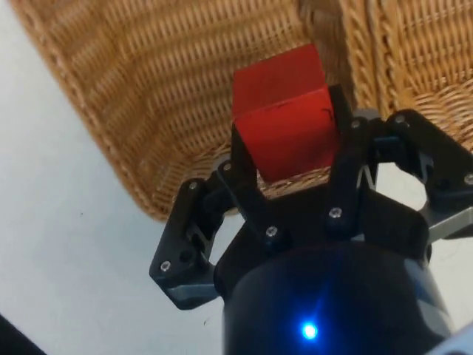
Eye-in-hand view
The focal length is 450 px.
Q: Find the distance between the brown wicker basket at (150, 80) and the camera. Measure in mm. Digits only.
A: 356
